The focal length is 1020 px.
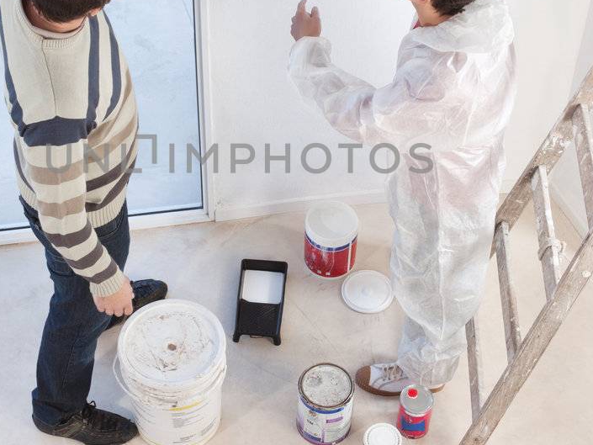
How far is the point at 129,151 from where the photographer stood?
2412 mm

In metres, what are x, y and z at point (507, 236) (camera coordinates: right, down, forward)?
(0.58, 0.04, 2.85)

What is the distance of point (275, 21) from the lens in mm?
2918

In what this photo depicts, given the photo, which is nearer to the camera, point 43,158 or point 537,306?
point 43,158

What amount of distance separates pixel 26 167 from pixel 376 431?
1.17m

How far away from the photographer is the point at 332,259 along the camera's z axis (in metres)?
3.19

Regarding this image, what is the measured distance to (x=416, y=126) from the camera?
225 centimetres

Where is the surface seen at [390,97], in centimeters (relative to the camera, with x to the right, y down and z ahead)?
(20, -27, 220)

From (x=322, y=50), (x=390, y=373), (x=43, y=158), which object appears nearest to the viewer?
(x=43, y=158)

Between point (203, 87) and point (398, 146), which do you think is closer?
point (398, 146)

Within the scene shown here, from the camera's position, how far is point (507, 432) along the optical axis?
293 centimetres

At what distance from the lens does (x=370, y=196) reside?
355 cm

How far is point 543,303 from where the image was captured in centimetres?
322

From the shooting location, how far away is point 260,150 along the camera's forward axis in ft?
10.8

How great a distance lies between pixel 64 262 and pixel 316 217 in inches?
39.2

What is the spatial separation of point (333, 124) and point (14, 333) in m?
1.33

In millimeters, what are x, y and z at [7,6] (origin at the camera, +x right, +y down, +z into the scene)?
(-576, -431, 1982)

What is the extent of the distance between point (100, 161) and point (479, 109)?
2.82ft

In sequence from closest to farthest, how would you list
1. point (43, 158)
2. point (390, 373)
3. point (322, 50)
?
point (43, 158) < point (322, 50) < point (390, 373)

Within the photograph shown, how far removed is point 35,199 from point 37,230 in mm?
257

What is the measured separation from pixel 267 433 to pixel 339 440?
0.20m

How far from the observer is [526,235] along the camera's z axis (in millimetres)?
3494
